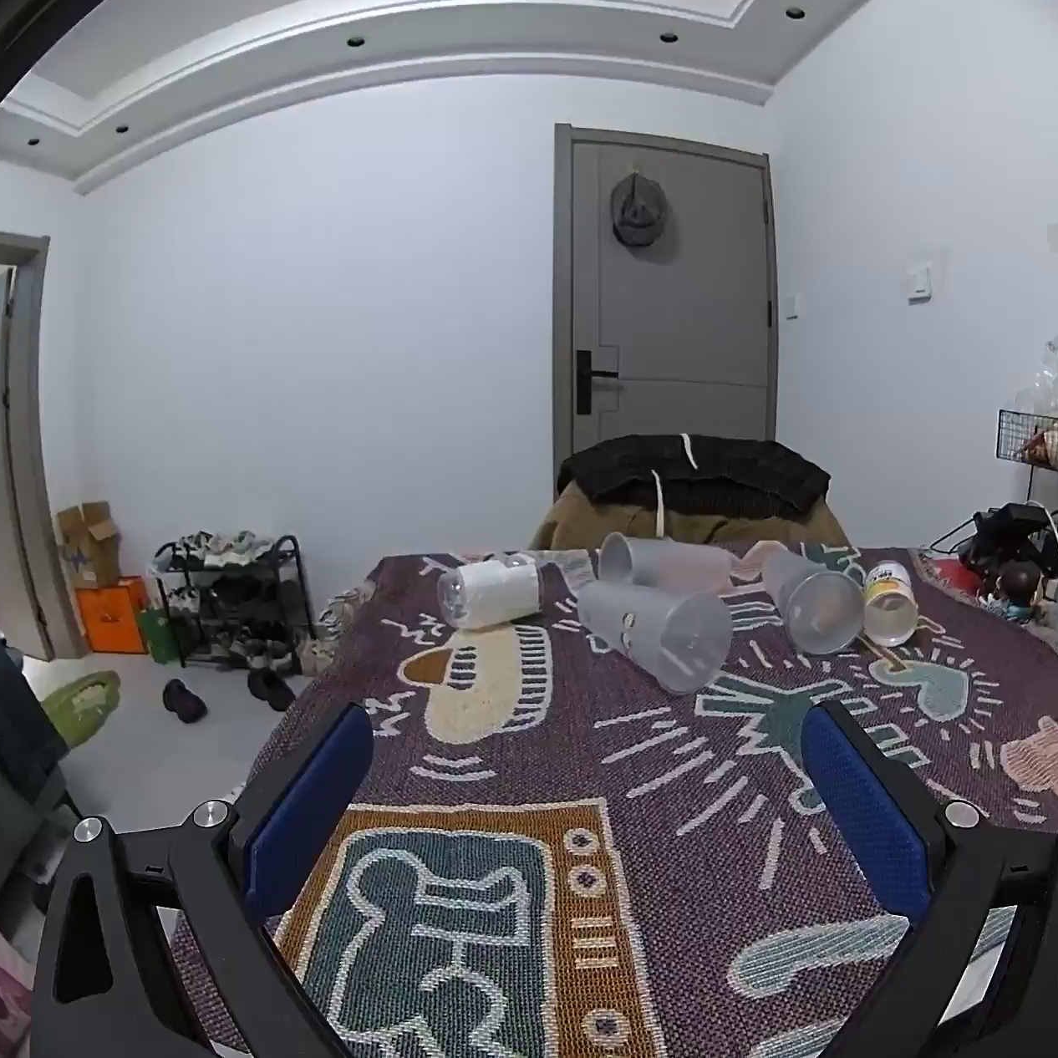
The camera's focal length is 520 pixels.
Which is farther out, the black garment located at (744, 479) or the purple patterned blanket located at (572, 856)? black garment
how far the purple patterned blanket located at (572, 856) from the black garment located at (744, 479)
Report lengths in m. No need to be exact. 0.76
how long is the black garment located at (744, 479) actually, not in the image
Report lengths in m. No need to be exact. 0.48
